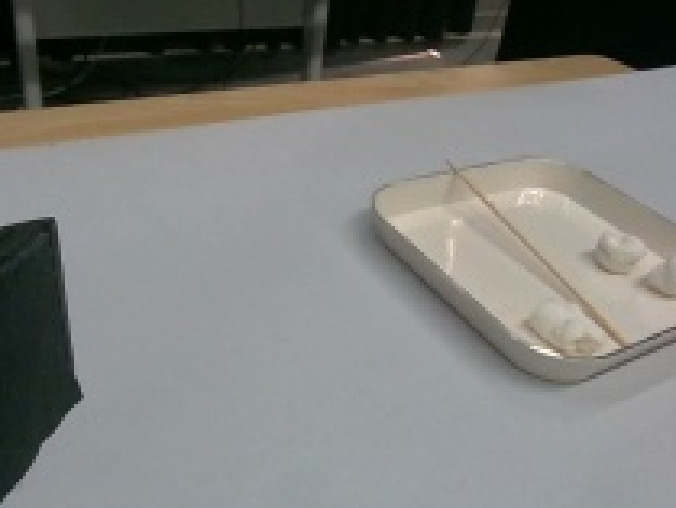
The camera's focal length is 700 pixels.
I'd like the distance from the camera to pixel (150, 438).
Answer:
around 0.245 meters
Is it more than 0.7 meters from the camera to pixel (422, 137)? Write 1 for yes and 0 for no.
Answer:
0
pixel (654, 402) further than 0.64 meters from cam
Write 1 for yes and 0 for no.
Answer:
0
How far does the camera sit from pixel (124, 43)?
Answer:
around 2.100 meters
